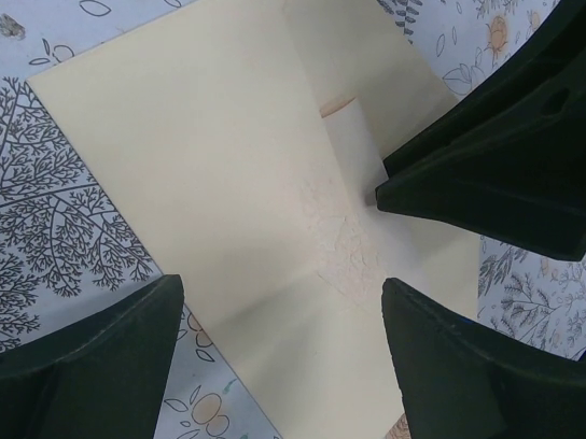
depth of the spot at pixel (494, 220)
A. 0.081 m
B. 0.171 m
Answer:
B
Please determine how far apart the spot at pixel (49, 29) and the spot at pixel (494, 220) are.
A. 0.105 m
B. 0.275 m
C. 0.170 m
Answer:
C
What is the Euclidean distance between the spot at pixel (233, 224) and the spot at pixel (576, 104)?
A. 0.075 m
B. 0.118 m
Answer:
B
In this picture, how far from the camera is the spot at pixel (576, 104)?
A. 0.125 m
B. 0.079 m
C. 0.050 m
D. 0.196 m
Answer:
A
